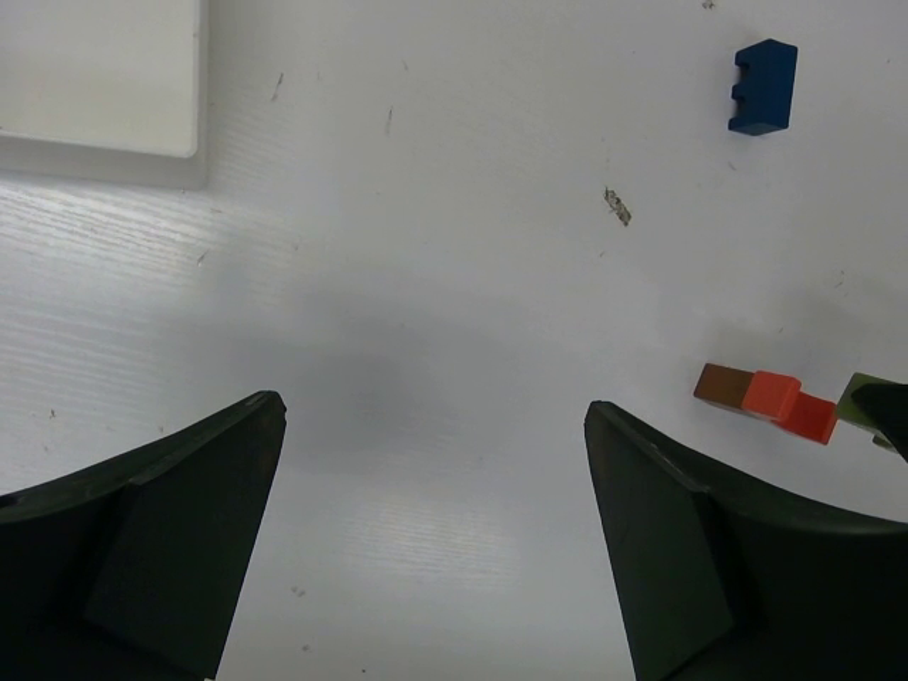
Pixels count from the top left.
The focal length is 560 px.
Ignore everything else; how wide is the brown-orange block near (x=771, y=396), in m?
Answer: 0.031 meters
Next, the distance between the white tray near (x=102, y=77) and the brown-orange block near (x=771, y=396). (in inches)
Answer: 17.2 inches
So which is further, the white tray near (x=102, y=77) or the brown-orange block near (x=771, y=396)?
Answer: the brown-orange block
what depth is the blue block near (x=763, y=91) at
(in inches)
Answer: 15.9 inches
